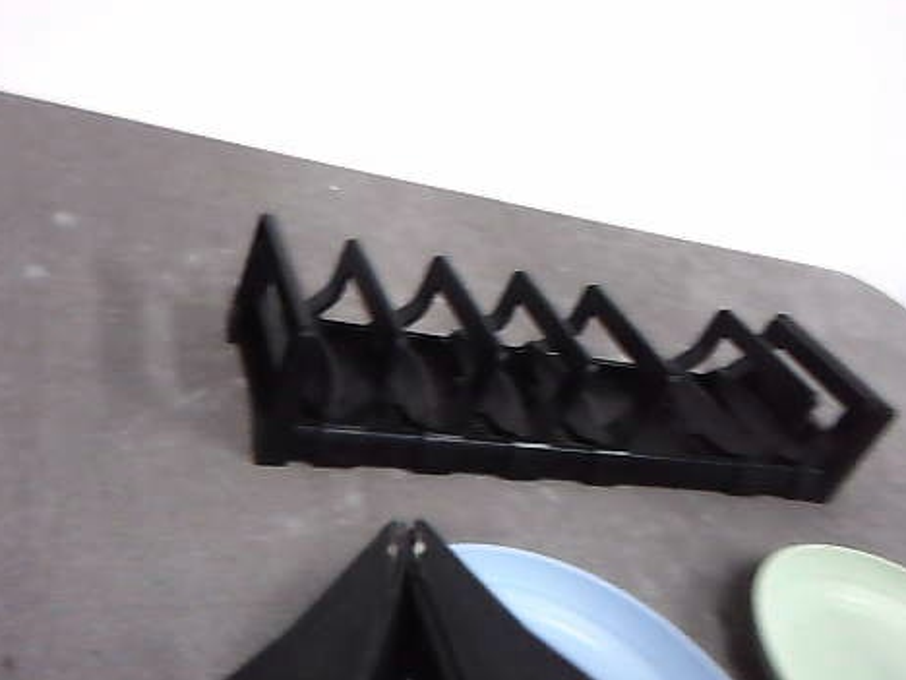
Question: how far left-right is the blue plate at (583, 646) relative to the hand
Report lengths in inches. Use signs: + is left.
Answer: -3.1

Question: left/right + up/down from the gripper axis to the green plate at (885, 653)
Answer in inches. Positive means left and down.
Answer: [-10.1, 9.2]

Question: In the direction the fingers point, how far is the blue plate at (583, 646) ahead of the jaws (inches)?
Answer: 8.1

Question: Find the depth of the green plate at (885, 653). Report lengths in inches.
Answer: 18.6

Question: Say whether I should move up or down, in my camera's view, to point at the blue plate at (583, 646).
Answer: down

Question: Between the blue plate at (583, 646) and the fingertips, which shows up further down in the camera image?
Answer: the blue plate at (583, 646)

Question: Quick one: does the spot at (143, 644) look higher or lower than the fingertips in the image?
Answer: lower

